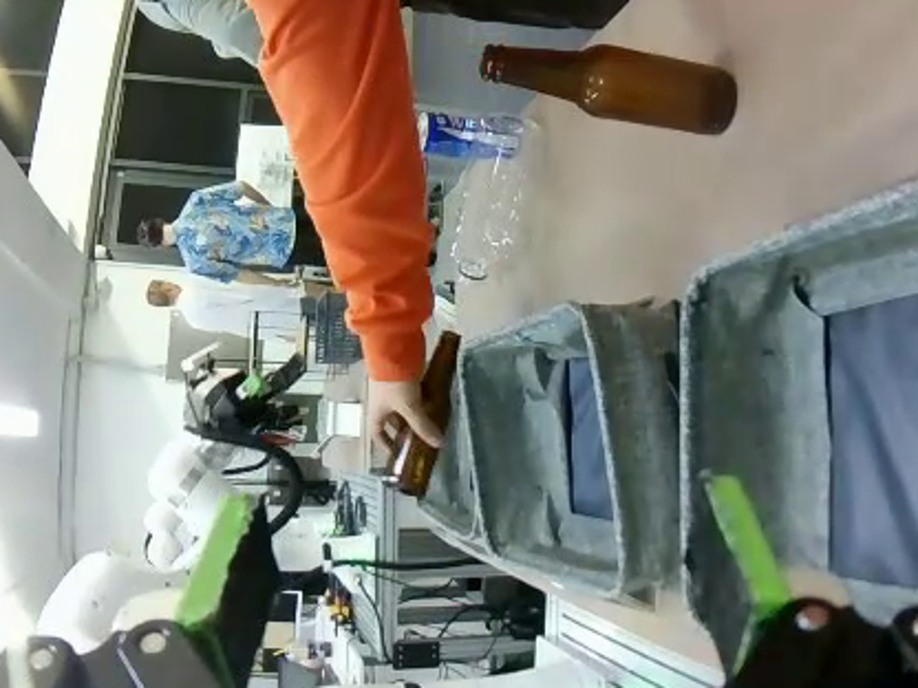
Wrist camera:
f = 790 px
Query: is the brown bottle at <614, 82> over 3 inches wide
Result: No.
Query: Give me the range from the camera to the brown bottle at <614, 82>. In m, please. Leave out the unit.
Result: 0.545
